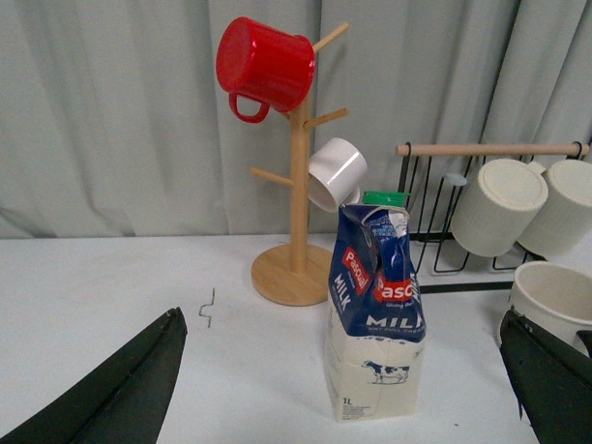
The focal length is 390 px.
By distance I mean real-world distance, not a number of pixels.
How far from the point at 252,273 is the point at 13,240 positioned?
0.390 metres

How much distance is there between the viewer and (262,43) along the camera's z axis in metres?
0.325

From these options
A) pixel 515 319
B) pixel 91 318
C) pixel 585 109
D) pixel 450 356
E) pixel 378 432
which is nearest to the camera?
pixel 515 319

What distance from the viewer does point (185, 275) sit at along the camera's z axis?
524 mm

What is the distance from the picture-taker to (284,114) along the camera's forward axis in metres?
0.414

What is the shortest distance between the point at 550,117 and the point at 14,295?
74.2 centimetres

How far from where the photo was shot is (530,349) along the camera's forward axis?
0.086 meters

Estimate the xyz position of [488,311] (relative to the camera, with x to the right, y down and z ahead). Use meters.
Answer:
(0.238, 0.111, 0.468)

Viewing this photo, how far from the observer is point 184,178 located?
54.0cm

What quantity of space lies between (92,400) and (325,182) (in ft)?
1.292

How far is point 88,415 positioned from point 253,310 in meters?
0.410

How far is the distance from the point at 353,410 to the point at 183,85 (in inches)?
15.86

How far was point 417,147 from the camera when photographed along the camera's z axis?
0.460m

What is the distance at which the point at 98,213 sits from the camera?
0.573 meters

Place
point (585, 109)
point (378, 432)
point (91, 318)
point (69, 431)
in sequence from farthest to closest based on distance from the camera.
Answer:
point (585, 109) > point (91, 318) > point (378, 432) > point (69, 431)

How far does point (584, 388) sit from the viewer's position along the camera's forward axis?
72 mm

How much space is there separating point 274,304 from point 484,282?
279mm

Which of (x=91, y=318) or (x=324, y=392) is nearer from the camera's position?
(x=324, y=392)

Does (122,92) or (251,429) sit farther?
(122,92)

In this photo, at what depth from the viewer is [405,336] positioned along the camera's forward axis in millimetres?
290

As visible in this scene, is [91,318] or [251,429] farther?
[91,318]

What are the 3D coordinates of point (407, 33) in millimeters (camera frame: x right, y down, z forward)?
(131, -220, 452)

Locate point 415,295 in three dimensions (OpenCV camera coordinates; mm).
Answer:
(87, 53, 278)
